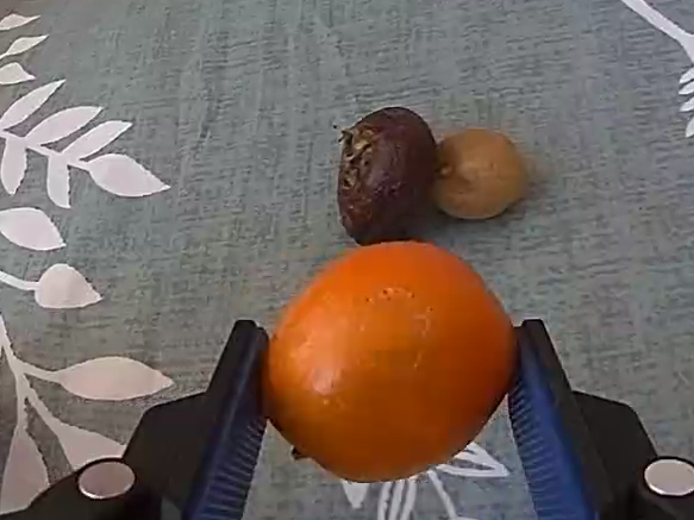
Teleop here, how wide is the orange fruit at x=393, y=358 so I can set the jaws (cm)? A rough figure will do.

About 4 cm, judging by the image.

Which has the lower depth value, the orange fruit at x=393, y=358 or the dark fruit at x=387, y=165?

the orange fruit

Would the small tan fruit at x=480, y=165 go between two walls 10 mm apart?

no

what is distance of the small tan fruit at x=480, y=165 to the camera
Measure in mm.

It's 204 mm away.

